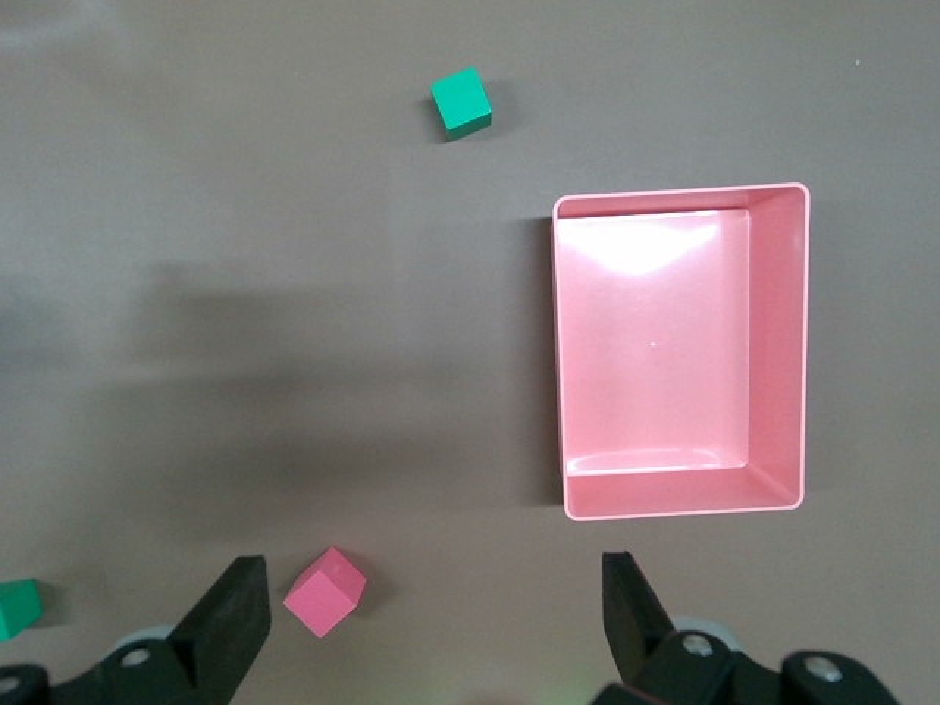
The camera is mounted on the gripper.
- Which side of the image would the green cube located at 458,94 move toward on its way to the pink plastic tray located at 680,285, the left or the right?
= right
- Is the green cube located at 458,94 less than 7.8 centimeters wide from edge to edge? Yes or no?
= Yes
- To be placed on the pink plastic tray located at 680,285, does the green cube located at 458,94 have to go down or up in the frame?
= down
